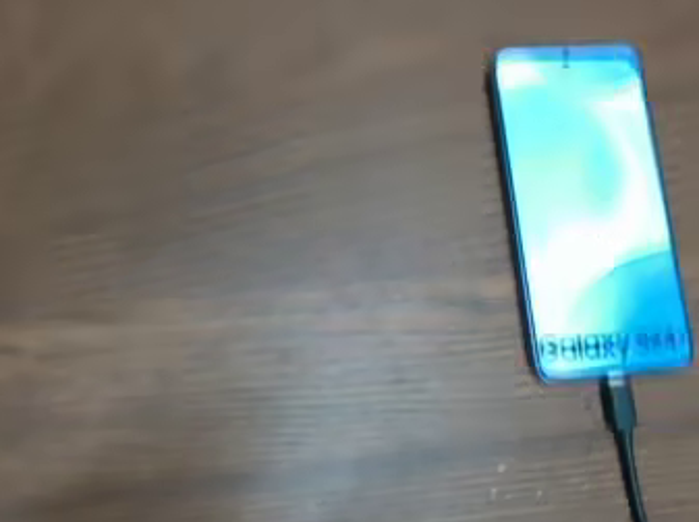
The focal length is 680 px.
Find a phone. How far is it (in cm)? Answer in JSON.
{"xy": [585, 187], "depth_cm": 30.4}
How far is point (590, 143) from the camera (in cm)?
30.8
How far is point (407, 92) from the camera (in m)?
0.313
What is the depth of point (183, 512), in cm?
27.1
